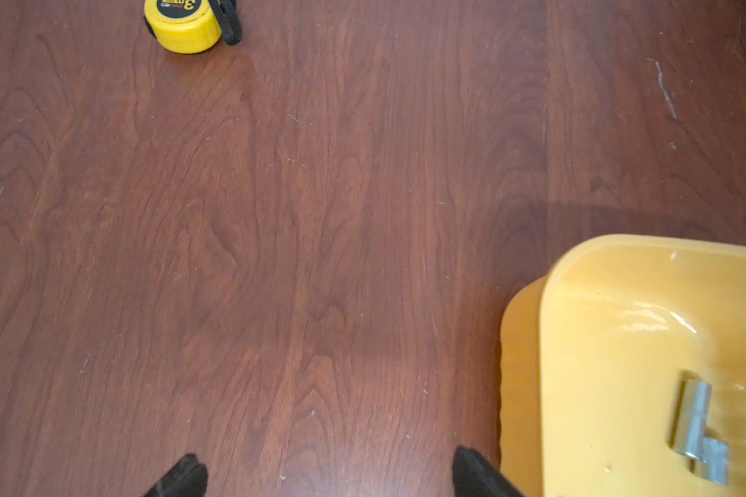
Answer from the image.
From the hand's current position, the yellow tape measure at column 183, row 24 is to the left.
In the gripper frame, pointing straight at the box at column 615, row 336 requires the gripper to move down.
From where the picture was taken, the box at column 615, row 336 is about 220 mm away.
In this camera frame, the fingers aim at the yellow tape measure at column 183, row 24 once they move up.
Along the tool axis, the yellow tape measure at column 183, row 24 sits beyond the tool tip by 244 mm.
